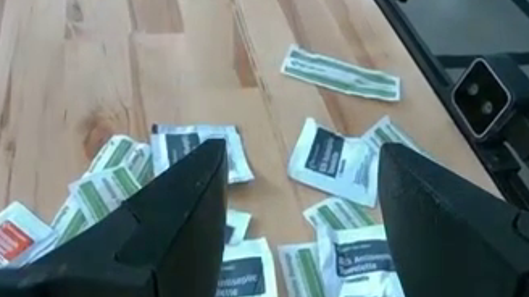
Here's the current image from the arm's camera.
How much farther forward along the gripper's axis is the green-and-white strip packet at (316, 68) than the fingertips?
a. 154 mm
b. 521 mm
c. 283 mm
c. 283 mm
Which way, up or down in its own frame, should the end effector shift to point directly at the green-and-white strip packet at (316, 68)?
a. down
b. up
a. down
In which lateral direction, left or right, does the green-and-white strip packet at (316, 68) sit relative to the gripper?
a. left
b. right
b. right
